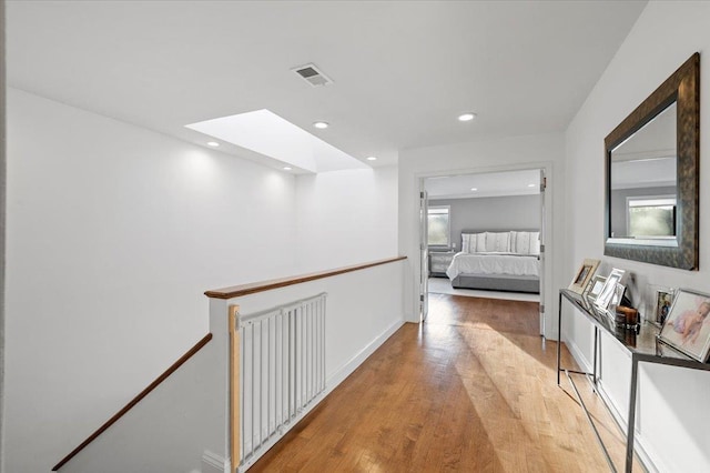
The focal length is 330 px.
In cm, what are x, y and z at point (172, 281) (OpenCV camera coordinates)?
(-210, 52, 378)

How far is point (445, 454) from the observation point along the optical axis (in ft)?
6.03

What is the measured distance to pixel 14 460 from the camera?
2.68 m

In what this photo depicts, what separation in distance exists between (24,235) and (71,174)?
63 centimetres

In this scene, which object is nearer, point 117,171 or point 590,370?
point 590,370

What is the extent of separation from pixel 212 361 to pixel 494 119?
3.25 metres

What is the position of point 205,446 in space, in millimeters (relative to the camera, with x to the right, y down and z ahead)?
(-741, 1044, 1627)

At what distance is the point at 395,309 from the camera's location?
13.8 feet

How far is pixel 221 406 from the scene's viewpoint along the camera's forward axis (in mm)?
1563

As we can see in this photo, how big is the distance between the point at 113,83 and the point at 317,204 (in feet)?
12.0

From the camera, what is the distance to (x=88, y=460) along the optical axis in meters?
2.47

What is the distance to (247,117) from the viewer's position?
4.31 m

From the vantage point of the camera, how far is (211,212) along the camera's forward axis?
4.31m

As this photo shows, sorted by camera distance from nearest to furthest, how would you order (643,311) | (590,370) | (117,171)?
(643,311) → (590,370) → (117,171)

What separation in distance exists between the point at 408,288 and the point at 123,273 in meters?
3.31

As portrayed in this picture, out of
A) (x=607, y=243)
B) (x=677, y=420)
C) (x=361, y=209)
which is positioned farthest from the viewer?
(x=361, y=209)

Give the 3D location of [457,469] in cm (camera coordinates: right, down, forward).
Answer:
(54, 122, 173)

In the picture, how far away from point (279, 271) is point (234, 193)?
1.58 m

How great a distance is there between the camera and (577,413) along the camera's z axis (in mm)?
2230

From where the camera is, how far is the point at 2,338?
46cm

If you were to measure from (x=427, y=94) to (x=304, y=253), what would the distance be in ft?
12.9

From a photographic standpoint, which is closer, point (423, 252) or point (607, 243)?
point (607, 243)

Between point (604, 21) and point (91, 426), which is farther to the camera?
point (91, 426)
